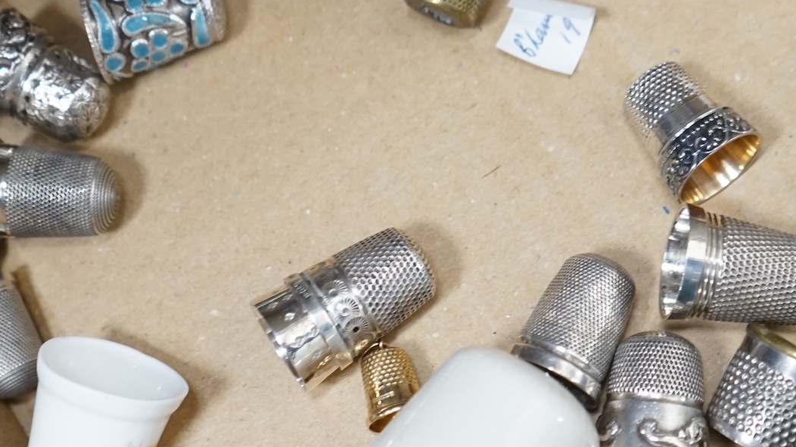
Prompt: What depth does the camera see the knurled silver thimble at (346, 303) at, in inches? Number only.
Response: 7.8

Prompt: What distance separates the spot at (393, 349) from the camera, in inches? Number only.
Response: 8.0

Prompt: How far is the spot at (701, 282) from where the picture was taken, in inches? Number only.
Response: 7.7

